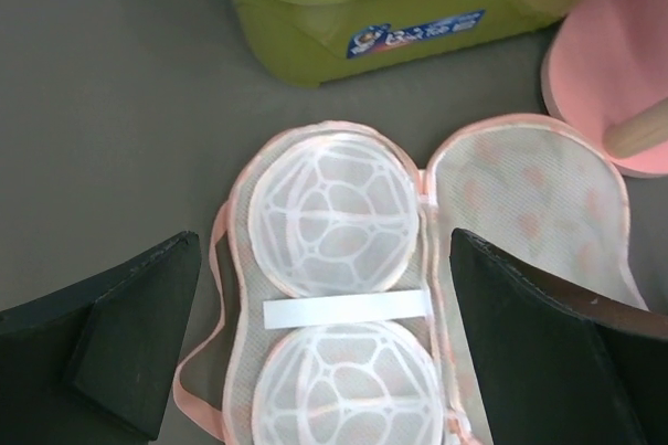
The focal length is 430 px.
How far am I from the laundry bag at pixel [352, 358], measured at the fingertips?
Approx. 23.6cm.
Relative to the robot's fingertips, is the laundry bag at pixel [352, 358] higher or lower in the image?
Lower.
